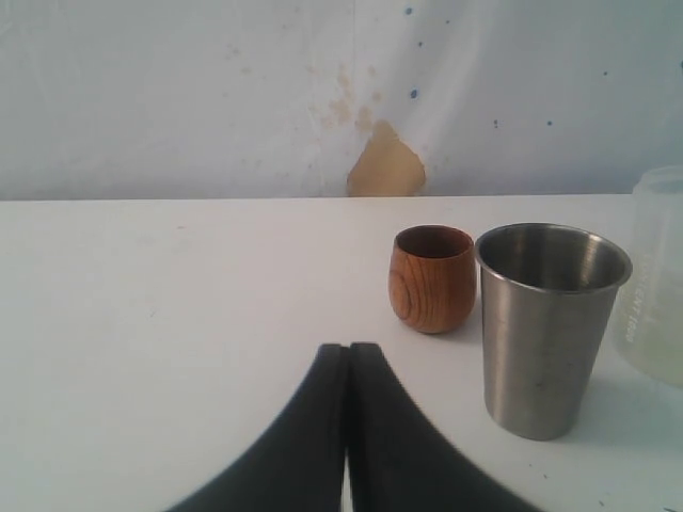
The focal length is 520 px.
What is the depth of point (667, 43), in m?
0.650
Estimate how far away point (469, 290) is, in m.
0.422
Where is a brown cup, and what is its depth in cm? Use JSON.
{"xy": [432, 277], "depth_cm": 40.6}
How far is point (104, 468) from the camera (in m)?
0.333
